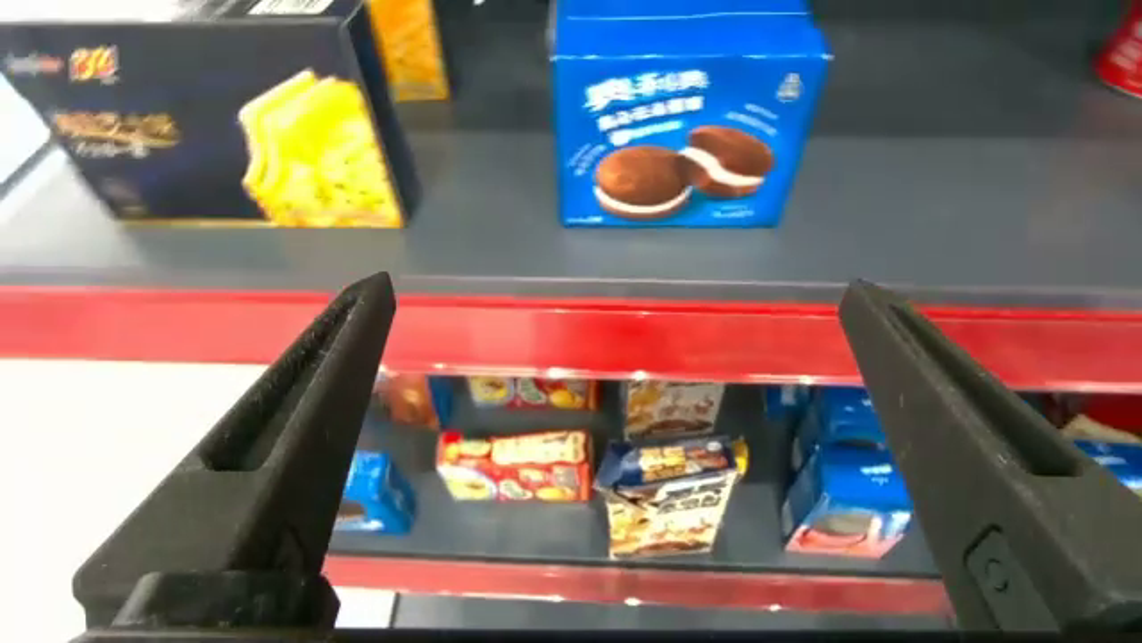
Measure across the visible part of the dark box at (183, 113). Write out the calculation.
Real size ≈ 15.0 cm
Edges: (40, 113), (393, 113)
Size in the image = 393 - 40 = 353 px
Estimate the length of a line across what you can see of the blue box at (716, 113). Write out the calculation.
Real size ≈ 10.6 cm
Edges: (555, 113), (810, 113)
Size in the image = 810 - 555 = 255 px
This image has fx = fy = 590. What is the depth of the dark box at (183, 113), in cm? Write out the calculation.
Distance = focal length · real size / size in the image = 590 · 15.0 / 353 = 25.1 cm
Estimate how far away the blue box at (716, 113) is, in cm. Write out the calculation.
Distance = focal length · real size / size in the image = 590 · 10.6 / 255 = 24.5 cm
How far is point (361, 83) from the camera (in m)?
0.240
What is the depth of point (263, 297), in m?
0.269
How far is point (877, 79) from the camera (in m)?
0.377
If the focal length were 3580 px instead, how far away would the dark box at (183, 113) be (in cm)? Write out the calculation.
Distance = focal length · real size / size in the image = 3580 · 15.0 / 353 = 152.1 cm
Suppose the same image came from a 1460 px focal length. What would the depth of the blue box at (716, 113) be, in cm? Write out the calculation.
Distance = focal length · real size / size in the image = 1460 · 10.6 / 255 = 60.7 cm
